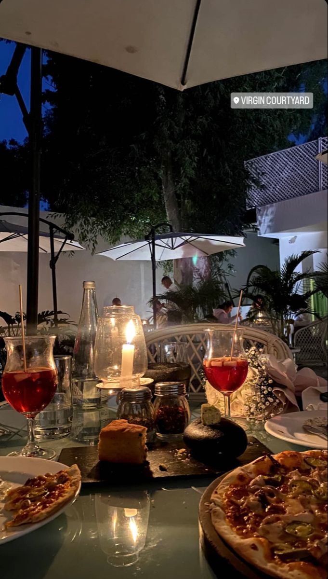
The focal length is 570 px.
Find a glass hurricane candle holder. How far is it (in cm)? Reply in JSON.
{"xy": [120, 347], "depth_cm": 120.1}
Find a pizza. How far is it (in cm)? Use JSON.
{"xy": [41, 496], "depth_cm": 77.3}
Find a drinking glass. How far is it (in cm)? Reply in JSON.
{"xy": [225, 362], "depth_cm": 110.8}
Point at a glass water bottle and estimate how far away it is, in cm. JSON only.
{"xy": [86, 352], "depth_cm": 124.4}
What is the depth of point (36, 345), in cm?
103.5
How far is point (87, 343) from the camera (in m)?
1.239
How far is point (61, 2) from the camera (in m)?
1.540
